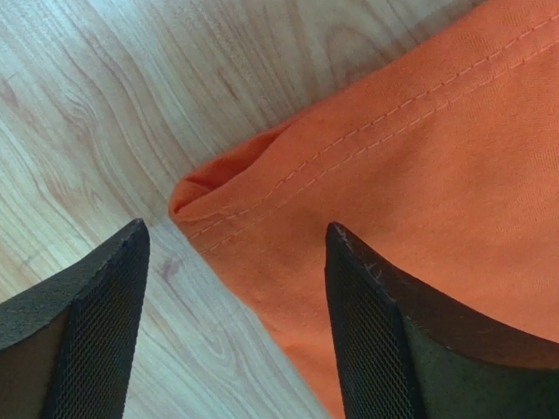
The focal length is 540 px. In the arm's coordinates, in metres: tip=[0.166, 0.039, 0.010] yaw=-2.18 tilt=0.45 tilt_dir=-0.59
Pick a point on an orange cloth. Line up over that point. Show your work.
Orange cloth: at (533, 160)
Spot straight below the gripper: (235, 235)
Offset right in the image ≈ 0.081 m
Offset up in the image ≈ 0.021 m
Image right, in the arm's axes = (cos(yaw), sin(yaw)) = (cos(-2.18), sin(-2.18)) = (-0.572, -0.820)
Image up, in the arm's axes = (-sin(yaw), cos(yaw)) = (0.820, -0.572)
Move = offset right × image right + offset up × image up = 0.081 × (-0.572, -0.820) + 0.021 × (0.820, -0.572) = (-0.029, -0.078) m
Goal = tip + move = (0.166, 0.039) + (-0.029, -0.078) = (0.137, -0.039) m
Length of the move = √((-0.029)² + (-0.078)²) = 0.083 m
Lined up before moving (within 0.02 m)? 0.083 ≥ 0.02, so no
